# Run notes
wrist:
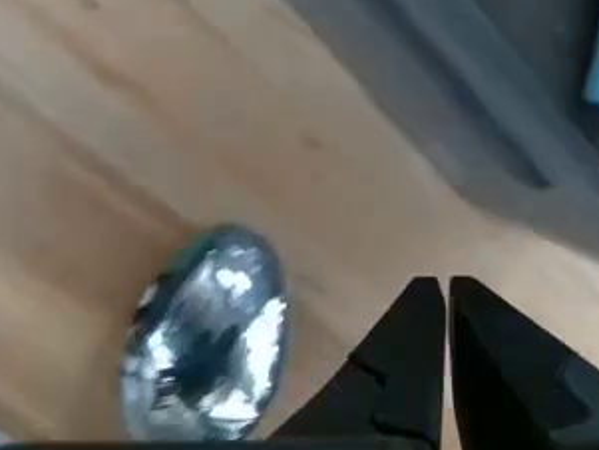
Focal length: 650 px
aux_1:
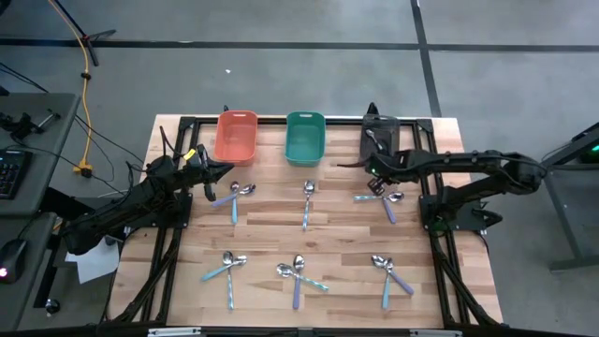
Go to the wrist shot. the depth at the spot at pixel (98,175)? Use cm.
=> Looks like 15 cm.
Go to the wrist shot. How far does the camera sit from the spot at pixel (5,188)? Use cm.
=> About 15 cm from the camera.
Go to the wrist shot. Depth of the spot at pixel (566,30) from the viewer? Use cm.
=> Depth: 16 cm.
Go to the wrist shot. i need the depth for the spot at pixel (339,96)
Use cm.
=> I'd estimate 16 cm.
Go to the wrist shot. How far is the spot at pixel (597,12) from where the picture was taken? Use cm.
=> I'd estimate 16 cm.
